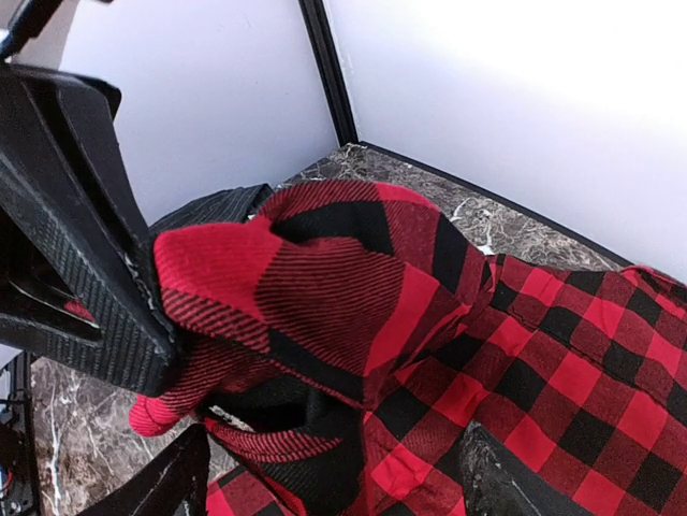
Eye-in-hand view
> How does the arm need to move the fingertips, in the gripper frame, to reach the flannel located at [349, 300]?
0.003m right, then 0.046m up, then 0.004m forward.
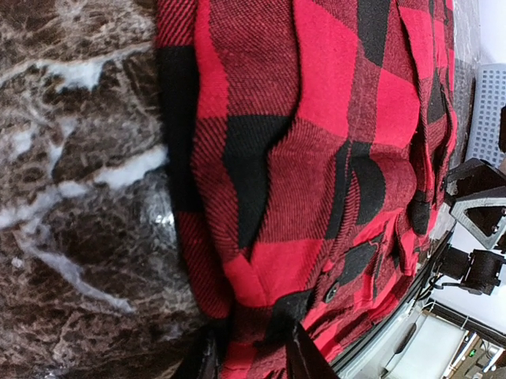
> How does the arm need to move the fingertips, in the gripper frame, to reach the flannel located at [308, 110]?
0.014m right, then 0.078m up, then 0.009m forward.
